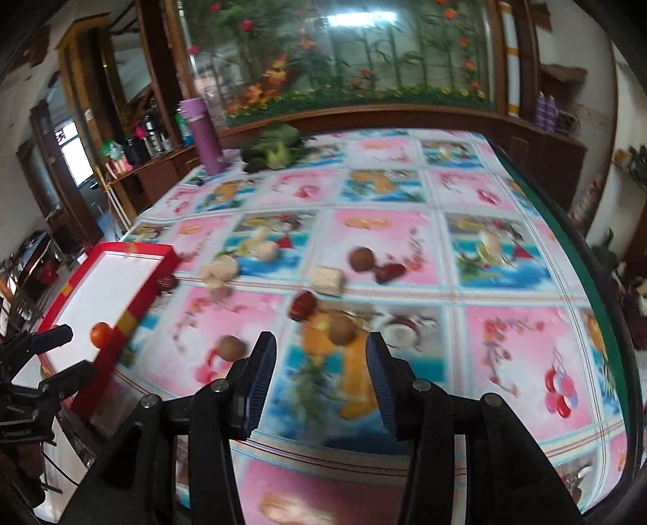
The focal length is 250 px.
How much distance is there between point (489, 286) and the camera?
199 millimetres

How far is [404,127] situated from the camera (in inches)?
41.71

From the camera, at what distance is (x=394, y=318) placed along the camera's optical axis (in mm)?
197

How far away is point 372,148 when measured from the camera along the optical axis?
0.48m

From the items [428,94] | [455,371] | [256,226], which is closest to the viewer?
[455,371]

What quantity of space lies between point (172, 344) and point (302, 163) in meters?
0.43

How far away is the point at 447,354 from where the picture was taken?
0.17m

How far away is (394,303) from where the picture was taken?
20.8cm

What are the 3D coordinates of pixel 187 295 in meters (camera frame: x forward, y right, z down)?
(0.261, -0.155, 0.026)

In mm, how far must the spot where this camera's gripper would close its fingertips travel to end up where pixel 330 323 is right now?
63

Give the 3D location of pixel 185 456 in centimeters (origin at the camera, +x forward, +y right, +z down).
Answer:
(12.9, -10.2, 13.8)

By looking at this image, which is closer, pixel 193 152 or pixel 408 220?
pixel 408 220

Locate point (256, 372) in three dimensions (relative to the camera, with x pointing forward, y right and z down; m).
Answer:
(0.085, -0.024, 0.037)

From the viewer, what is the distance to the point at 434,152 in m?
0.43

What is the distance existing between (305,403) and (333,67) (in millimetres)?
1437

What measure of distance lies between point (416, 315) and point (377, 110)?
47.55 inches

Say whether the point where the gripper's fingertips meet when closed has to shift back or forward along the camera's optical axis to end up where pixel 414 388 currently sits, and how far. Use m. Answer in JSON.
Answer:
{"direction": "back", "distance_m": 0.057}

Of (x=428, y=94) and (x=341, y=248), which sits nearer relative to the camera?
(x=341, y=248)

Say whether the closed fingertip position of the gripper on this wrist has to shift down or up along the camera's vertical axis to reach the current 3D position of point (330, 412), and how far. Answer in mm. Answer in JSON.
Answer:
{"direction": "down", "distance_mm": 59}

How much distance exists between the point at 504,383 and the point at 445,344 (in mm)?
60

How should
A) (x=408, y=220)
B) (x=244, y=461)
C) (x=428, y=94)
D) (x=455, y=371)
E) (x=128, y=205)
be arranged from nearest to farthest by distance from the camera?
(x=244, y=461)
(x=455, y=371)
(x=408, y=220)
(x=428, y=94)
(x=128, y=205)

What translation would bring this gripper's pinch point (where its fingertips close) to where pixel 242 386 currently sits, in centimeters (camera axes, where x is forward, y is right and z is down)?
(-5.3, -2.8, 0.2)

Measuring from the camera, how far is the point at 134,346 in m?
0.21

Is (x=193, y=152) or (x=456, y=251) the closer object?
(x=456, y=251)

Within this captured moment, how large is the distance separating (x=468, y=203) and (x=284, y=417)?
0.34 metres

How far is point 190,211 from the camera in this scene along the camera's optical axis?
0.43 m

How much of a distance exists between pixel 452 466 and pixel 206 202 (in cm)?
51.6
